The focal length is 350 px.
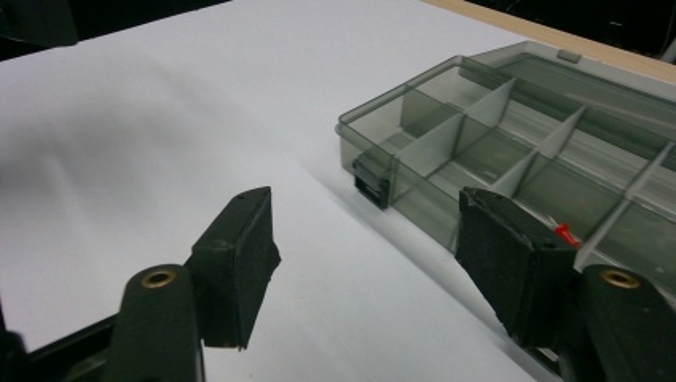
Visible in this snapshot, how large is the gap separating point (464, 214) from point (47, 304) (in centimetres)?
21.1

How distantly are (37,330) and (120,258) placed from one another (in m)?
0.047

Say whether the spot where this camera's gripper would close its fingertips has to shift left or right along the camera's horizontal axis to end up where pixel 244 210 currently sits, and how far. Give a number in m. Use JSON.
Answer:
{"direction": "left", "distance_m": 0.031}

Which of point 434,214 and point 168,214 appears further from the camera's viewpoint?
point 168,214

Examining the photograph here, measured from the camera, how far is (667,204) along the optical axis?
0.706 ft

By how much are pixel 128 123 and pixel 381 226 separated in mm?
226

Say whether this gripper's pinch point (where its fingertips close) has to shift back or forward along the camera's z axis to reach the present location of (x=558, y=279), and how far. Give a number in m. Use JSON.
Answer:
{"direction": "back", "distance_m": 0.044}

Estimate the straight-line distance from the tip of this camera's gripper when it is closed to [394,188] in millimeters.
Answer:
94

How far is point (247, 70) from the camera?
13.35 inches

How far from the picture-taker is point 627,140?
0.695ft

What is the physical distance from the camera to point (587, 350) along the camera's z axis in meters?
0.061

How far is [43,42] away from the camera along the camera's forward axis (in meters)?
0.152

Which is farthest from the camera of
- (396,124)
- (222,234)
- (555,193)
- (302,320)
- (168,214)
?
(396,124)

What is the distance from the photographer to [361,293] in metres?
0.181

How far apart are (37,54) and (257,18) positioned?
0.239 metres

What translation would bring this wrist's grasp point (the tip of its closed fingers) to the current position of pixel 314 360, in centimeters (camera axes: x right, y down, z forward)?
(-1.9, 7.2, 4.7)

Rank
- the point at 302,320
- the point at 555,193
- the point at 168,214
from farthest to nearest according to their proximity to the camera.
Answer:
the point at 168,214, the point at 555,193, the point at 302,320

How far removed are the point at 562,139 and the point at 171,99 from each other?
0.310 meters

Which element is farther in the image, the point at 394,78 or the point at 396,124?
the point at 394,78

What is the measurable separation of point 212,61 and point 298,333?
295mm

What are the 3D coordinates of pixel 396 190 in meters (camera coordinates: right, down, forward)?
(0.034, 0.000, 0.202)

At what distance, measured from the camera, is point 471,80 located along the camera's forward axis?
27.3cm

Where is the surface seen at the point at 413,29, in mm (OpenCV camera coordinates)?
(88, -187, 401)

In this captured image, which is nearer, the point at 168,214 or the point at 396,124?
the point at 168,214

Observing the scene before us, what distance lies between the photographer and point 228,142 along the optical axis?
266 millimetres

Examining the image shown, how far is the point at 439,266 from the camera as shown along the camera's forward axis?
191mm

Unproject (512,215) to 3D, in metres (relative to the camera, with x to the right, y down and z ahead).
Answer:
(0.041, 0.006, 0.080)
